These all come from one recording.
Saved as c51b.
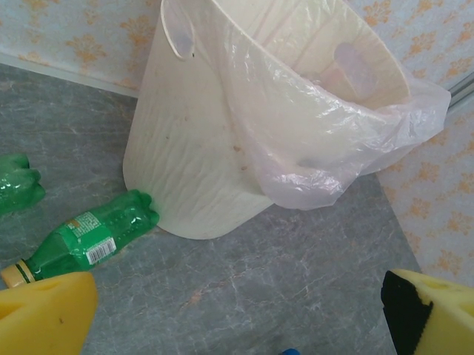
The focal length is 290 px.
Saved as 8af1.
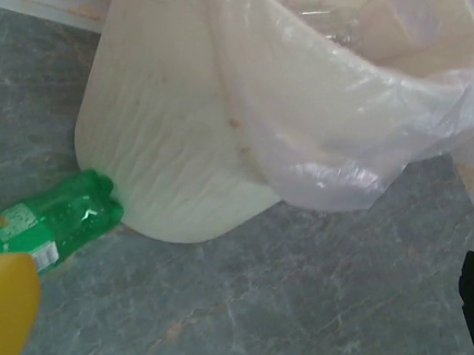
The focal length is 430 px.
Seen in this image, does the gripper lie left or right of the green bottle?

right

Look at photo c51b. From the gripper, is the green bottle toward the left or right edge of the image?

left

